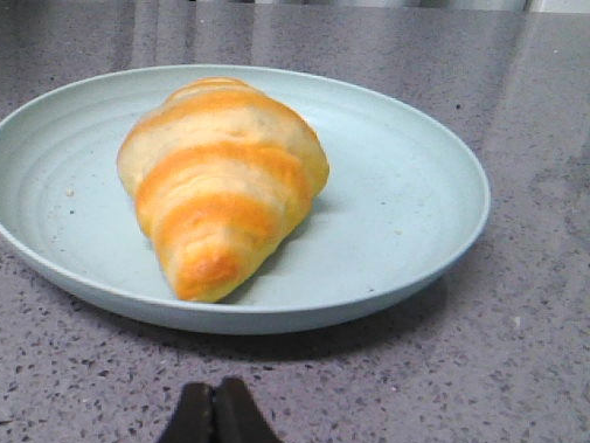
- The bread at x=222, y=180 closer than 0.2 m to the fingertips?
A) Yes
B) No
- A
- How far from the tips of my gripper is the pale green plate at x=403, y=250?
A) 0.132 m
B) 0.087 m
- A
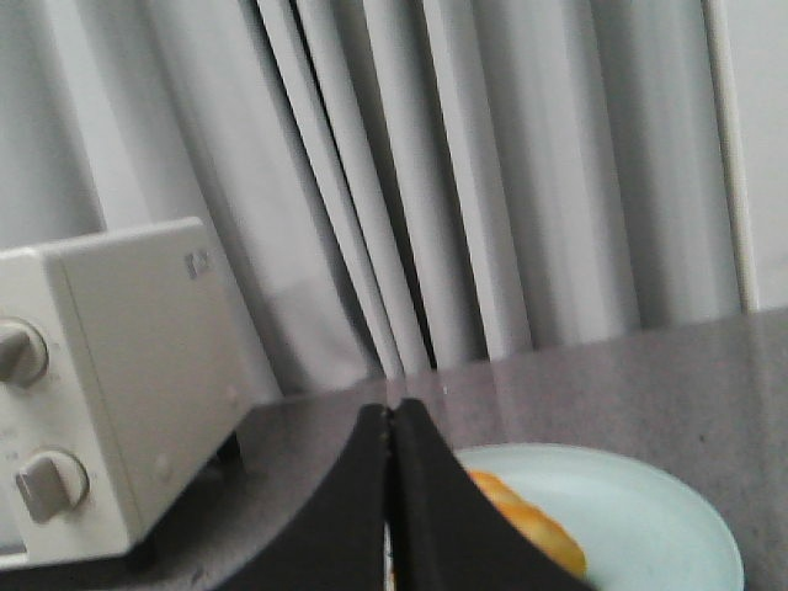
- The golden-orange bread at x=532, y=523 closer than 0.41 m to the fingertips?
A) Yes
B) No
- A
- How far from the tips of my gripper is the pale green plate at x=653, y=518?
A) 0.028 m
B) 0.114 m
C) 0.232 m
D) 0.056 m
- C
